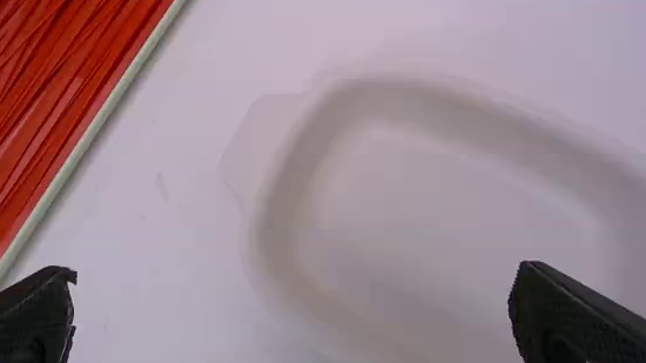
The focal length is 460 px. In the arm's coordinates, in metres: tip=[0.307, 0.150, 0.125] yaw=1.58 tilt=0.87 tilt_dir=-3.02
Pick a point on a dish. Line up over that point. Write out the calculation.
Dish: pixel (442, 188)
Where the gripper would land: (335, 308)
Gap right in the image: about 0.061 m
Gap up in the image: about 0.062 m
Image right, in the arm's axes = (cos(yaw), sin(yaw)) = (cos(1.58), sin(1.58)) = (-0.009, 1.000)
Image up, in the arm's axes = (-sin(yaw), cos(yaw)) = (-1.000, -0.009)
Move = gap right * image right + gap up * image up = 0.061 * (-0.009, 1.000) + 0.062 * (-1.000, -0.009) = (-0.063, 0.060) m
Target = tip + move = (0.307, 0.150) + (-0.063, 0.060) = (0.244, 0.210) m
Distance to move = sqrt((-0.063)^2 + 0.060^2) = 0.087 m
Already lined up (within 0.02 m)? 0.087 >= 0.02, so no
